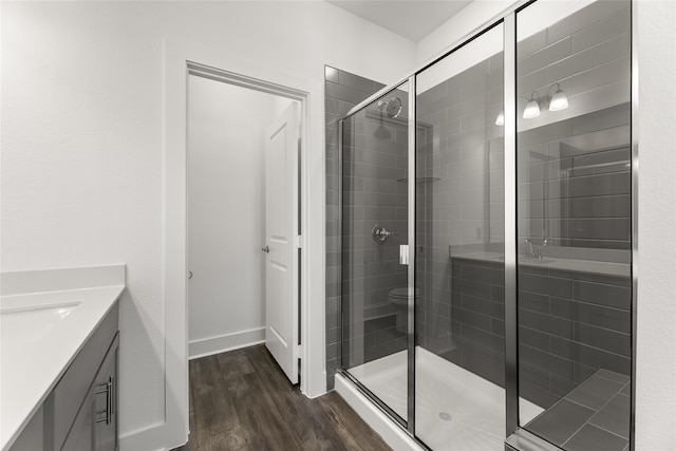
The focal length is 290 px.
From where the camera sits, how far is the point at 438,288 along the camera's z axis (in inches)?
64.5

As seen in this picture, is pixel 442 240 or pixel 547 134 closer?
pixel 547 134

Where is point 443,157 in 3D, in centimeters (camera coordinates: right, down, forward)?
(56, -36, 156)

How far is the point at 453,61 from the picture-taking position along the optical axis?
1.40 meters

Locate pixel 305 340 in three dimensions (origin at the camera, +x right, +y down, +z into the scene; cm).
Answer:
(-22, 80, 202)

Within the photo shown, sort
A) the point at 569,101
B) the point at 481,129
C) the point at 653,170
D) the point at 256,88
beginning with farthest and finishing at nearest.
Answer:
the point at 256,88 > the point at 481,129 > the point at 569,101 > the point at 653,170

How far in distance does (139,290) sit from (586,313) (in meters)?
2.07

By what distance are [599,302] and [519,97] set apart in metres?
0.86

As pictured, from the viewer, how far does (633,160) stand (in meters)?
0.80

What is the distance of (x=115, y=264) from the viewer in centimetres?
143

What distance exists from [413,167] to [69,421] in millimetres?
1620

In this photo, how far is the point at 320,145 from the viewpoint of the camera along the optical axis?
2053mm

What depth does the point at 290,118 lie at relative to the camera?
2.16 metres

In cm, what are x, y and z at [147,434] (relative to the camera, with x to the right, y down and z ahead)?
(-98, 108, 150)

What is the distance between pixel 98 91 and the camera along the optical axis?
1398 millimetres

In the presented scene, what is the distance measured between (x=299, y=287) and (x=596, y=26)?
2.04 m

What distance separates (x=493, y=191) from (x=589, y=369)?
816 mm

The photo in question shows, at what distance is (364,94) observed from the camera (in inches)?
89.5

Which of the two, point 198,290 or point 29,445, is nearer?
point 29,445

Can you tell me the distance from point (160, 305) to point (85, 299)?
1.19 feet

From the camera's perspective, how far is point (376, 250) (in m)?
1.94

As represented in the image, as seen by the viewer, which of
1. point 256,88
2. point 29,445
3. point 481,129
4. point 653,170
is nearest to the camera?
point 29,445

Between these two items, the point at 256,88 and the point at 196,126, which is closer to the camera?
the point at 256,88
